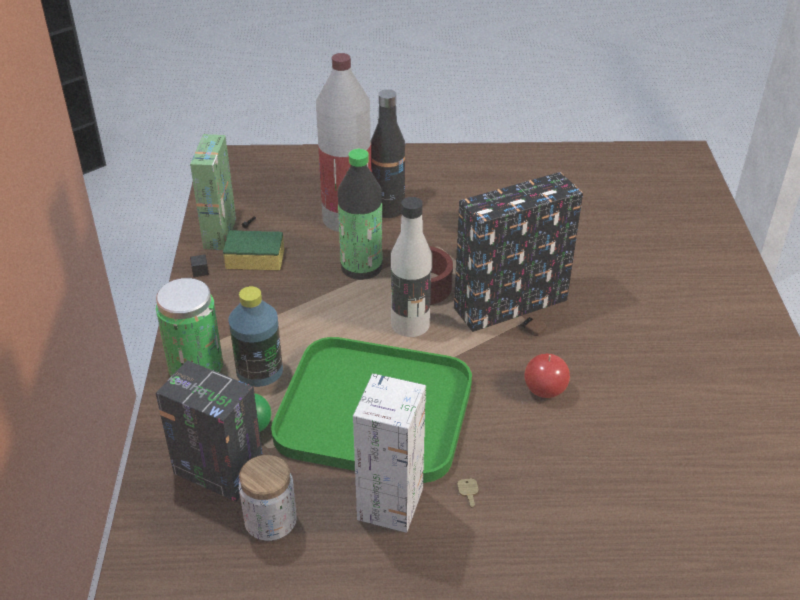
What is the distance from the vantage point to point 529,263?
151.1 cm

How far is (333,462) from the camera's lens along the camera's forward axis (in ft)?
4.40

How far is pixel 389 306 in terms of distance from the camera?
1595 millimetres

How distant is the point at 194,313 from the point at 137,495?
25.4 cm

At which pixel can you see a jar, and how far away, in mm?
(267, 497), 1199 mm

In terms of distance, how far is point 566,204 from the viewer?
1.47 metres

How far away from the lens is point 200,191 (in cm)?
162.6

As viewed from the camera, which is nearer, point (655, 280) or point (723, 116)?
point (655, 280)

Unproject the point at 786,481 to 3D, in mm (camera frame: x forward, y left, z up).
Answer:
(1331, -514, -242)

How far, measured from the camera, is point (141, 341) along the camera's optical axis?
2571mm

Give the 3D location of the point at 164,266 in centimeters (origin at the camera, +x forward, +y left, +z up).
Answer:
(280.2, 66.0, 9.4)

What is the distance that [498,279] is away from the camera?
1502mm

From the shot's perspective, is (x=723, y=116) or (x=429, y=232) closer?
(x=429, y=232)

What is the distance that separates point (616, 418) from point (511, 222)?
31.6 cm

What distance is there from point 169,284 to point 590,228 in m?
0.75

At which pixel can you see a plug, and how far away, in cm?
[534,326], 154.4 cm

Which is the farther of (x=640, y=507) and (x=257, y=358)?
(x=257, y=358)

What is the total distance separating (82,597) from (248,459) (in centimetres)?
88.4

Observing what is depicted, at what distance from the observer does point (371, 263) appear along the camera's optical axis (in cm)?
162.8
